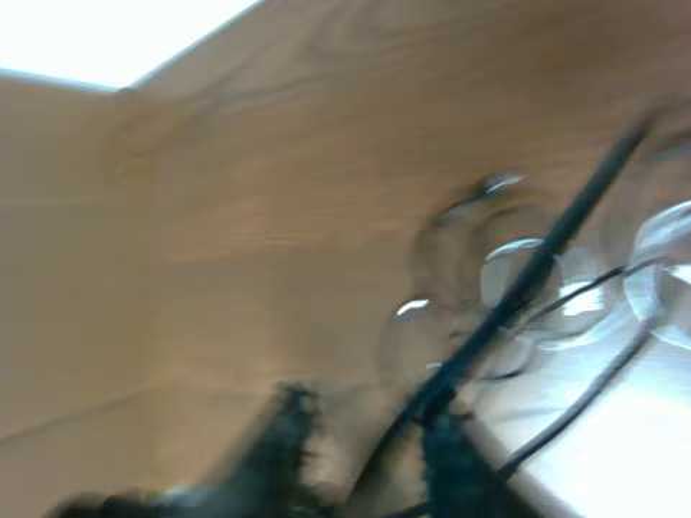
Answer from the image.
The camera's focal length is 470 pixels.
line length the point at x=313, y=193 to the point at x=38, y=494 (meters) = 0.733
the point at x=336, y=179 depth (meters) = 0.600
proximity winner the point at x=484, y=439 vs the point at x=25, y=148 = point at x=484, y=439
